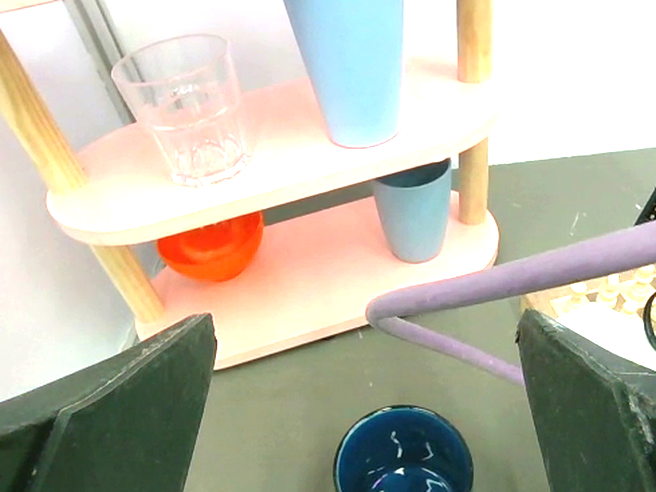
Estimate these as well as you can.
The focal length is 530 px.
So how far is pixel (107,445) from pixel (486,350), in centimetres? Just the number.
43.0
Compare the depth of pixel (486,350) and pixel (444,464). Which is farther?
pixel (486,350)
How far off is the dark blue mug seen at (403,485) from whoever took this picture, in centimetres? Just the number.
38.4
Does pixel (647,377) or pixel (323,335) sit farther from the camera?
pixel (323,335)
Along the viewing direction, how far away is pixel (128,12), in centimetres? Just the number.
63.5
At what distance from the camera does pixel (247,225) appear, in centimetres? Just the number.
56.4
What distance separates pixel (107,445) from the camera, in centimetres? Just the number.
9.1
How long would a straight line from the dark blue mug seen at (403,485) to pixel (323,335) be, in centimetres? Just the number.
16.6
